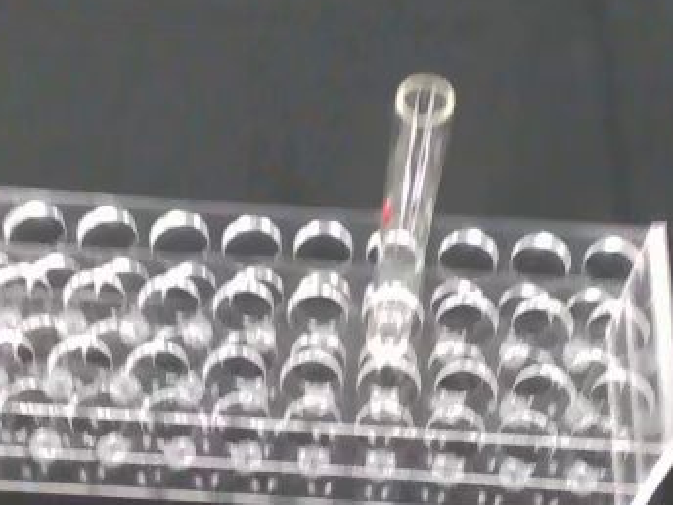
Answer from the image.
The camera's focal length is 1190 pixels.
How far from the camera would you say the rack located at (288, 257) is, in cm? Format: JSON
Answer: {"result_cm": 39.5}
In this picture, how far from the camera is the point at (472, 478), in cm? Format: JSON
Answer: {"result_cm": 40.2}
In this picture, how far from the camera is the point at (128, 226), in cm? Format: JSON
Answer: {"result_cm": 40.3}
